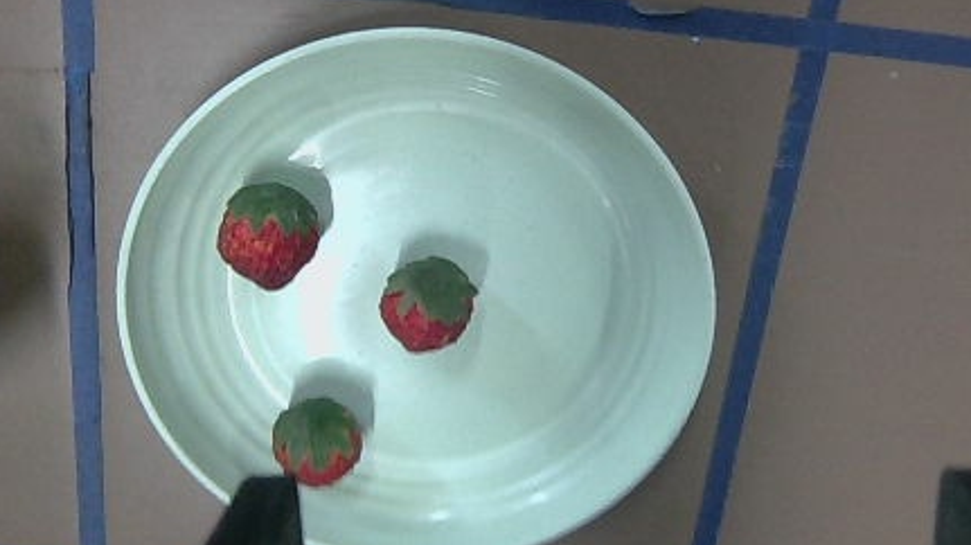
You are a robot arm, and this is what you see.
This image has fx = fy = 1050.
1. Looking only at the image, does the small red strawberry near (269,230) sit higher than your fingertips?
Yes.
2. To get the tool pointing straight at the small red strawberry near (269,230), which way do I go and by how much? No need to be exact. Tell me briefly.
4 inches to the left and 0 inches up, roughly.
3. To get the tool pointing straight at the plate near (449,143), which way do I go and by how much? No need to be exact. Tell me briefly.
2 inches to the left and 1 inch up, roughly.
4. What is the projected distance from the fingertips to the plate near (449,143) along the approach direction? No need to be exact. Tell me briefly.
The plate near (449,143) is 8 inches ahead.
